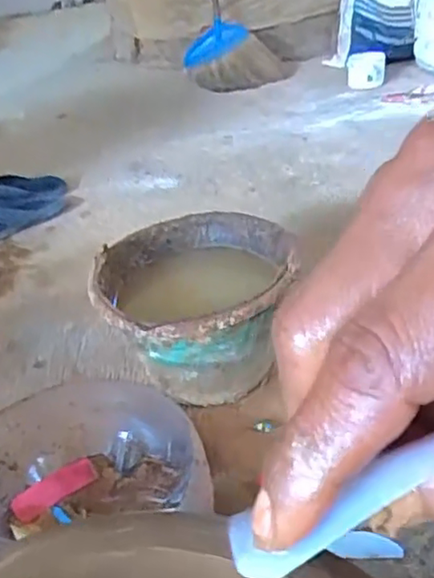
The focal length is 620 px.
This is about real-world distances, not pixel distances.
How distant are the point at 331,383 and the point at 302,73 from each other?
1.89 m

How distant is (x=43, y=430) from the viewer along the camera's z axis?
0.66m

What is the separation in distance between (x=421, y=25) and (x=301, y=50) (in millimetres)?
552

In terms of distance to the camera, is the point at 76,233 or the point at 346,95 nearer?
the point at 76,233

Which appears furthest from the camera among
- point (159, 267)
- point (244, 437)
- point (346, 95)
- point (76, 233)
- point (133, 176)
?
point (346, 95)

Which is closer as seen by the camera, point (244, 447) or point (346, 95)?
point (244, 447)

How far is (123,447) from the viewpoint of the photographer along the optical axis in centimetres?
66.4

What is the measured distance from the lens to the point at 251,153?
144.3 cm

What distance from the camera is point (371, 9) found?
5.850 feet

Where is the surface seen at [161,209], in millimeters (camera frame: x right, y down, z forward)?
(-111, -156, 1281)

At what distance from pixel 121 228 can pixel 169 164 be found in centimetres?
31.6

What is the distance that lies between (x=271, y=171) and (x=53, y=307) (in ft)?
1.85

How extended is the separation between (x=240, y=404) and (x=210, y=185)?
0.65m

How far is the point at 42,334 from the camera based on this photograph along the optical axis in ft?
3.12

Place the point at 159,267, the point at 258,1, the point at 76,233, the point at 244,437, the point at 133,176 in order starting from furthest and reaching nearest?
the point at 258,1, the point at 133,176, the point at 76,233, the point at 159,267, the point at 244,437

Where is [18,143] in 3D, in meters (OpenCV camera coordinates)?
(-0.565, -0.408, 1.845)

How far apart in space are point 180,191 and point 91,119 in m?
0.73

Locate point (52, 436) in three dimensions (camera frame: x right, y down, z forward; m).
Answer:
(-0.180, 0.161, 0.668)

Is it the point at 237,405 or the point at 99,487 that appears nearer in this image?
the point at 99,487

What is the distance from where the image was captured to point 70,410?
2.183 ft

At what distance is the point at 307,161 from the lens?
4.373ft

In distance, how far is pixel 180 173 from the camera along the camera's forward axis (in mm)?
1394

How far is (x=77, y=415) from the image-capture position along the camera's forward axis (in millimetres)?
672
